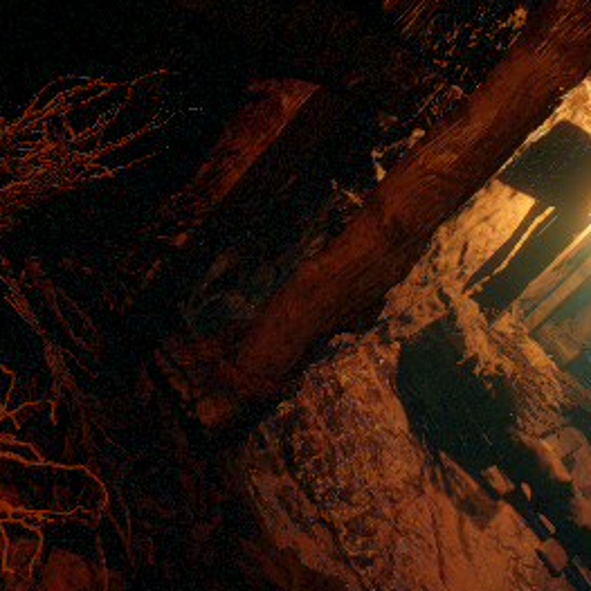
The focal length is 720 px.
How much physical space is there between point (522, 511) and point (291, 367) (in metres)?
3.67

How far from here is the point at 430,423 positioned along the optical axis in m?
6.61

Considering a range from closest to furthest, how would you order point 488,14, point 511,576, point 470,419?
point 488,14, point 511,576, point 470,419

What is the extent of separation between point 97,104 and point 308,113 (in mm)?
797

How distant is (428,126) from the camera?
3.26 meters

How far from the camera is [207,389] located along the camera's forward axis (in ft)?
11.8

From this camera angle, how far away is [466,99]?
3020mm

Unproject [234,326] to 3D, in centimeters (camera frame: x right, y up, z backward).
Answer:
(-28, -13, -385)

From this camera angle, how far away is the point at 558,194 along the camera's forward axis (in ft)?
21.3

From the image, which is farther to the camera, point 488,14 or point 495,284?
point 495,284

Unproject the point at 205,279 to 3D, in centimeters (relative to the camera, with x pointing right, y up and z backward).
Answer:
(-48, 12, -423)

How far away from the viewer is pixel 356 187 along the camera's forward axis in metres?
3.99

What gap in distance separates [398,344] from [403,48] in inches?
174

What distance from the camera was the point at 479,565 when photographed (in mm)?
5803

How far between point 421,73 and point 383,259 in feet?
2.95

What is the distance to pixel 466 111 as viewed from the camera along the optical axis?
9.89 ft

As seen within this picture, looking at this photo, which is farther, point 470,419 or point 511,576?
point 470,419

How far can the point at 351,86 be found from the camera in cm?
272

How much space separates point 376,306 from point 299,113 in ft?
3.63

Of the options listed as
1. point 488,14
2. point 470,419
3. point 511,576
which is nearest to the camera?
point 488,14

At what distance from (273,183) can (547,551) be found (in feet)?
14.0

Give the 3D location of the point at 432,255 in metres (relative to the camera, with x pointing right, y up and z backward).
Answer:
(1.13, 0.35, -5.81)
